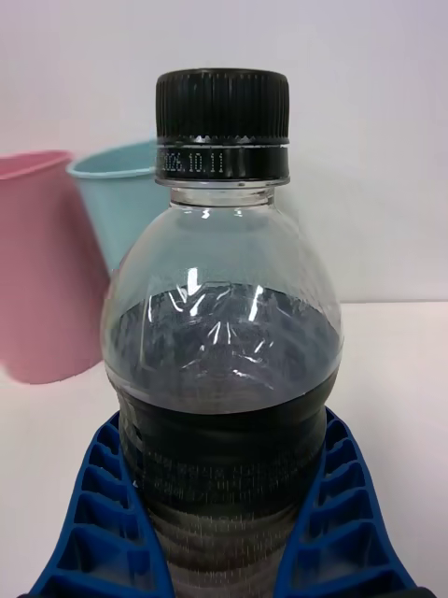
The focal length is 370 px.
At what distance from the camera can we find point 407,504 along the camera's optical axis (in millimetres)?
253

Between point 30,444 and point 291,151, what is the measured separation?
15.58 inches

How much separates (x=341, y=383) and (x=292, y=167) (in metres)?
0.233

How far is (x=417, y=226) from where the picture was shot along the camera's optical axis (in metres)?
0.413

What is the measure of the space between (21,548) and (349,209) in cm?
43.4

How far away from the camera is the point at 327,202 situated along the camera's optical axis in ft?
1.359

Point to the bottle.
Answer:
(222, 374)

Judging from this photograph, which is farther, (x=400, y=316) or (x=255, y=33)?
(x=400, y=316)

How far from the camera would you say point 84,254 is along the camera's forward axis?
391mm

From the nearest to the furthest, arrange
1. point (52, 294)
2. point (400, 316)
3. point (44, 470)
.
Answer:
point (44, 470), point (52, 294), point (400, 316)

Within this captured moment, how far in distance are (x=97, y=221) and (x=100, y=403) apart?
7.55 inches

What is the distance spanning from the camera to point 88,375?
1.388 feet

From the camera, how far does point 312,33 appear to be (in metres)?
0.334

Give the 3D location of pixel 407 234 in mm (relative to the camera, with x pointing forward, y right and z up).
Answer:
(420, 215, 77)

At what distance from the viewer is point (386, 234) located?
42.3cm

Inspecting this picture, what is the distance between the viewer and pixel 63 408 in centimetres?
38.2

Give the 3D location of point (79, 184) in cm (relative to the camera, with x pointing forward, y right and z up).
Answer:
(28.3, -10.9, 9.1)

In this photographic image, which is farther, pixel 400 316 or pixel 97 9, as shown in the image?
pixel 400 316
